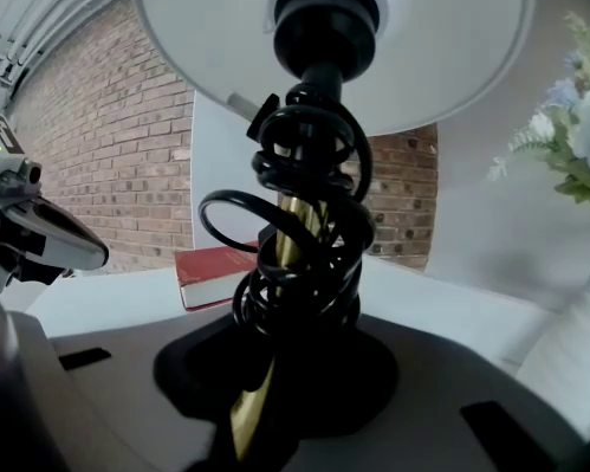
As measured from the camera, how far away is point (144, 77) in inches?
18.13

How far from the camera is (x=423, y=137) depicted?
1.818 ft

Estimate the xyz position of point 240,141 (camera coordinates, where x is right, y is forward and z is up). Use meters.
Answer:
(-0.137, 0.402, 0.239)

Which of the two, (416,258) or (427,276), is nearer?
(427,276)

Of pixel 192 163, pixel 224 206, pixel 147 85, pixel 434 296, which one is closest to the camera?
pixel 434 296

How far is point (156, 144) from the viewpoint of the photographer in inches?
21.67

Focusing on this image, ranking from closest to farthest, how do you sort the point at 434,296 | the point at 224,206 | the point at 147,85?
the point at 434,296 → the point at 224,206 → the point at 147,85

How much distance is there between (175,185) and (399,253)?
3.031ft

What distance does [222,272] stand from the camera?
287mm

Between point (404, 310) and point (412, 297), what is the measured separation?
0.076ft

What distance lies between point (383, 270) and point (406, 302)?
0.059 meters

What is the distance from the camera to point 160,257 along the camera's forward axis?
671 millimetres

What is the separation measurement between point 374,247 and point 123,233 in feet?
3.661

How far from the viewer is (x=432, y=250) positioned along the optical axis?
654mm

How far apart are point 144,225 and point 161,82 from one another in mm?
637

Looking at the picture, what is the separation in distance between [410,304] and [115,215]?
1.114 meters

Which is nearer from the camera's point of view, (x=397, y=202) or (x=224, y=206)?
(x=224, y=206)

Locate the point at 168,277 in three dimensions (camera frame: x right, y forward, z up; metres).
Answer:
(-0.273, 0.336, -0.096)

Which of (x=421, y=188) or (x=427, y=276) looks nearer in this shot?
(x=427, y=276)

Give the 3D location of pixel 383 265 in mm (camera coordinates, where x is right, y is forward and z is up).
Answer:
(141, 272, -49)

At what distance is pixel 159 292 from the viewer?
0.278 m

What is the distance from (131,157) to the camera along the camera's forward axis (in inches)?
21.97

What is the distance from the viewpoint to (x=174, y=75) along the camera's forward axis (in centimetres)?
47.4
